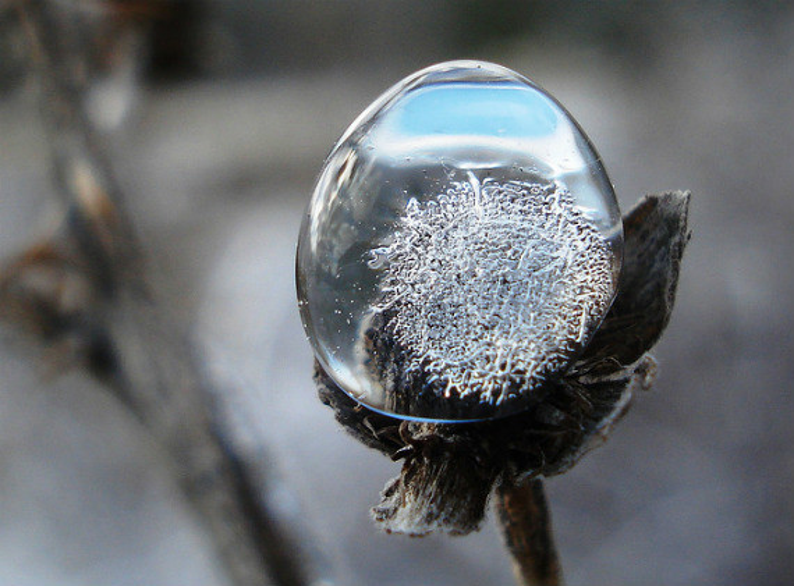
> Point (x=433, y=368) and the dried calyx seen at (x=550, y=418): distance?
0.5 centimetres
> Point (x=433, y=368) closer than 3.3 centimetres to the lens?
No
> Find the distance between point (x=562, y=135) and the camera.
5.1 centimetres
